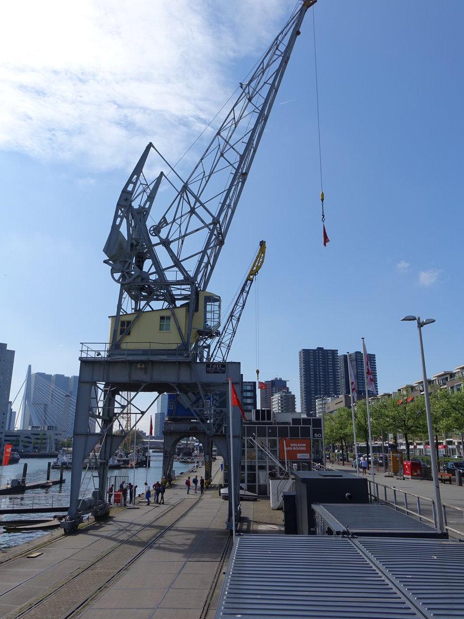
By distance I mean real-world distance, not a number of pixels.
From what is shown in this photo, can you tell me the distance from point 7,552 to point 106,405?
11.6 metres

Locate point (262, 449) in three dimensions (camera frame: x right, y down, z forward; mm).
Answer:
(2841, 13295, 42170)

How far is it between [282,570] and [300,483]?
11167mm

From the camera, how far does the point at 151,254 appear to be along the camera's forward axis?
3367cm

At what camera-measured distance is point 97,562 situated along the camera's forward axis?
65.3 ft

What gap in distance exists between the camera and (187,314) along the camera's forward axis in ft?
106

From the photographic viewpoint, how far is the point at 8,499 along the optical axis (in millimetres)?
56925

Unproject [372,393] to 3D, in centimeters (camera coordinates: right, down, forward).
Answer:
(1030, 612, 3254)

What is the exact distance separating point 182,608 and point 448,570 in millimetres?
9972

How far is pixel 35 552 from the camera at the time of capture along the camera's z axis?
2187 cm

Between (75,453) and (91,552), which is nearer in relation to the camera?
(91,552)

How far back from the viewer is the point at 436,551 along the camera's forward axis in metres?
8.99

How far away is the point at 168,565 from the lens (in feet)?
64.4

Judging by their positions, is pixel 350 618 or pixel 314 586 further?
pixel 314 586

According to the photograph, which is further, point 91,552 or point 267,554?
point 91,552

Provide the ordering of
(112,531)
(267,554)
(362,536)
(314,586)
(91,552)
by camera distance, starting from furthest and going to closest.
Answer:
(112,531)
(91,552)
(362,536)
(267,554)
(314,586)

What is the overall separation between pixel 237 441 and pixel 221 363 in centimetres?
532

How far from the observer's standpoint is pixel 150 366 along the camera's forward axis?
3078 centimetres

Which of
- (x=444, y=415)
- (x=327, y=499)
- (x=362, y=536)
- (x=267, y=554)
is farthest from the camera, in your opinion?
(x=444, y=415)

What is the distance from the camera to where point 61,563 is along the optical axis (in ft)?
65.1

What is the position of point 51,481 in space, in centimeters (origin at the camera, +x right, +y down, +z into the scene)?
(-3089, 2947, 7588)

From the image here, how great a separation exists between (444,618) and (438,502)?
46.5 ft

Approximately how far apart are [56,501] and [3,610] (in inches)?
1765
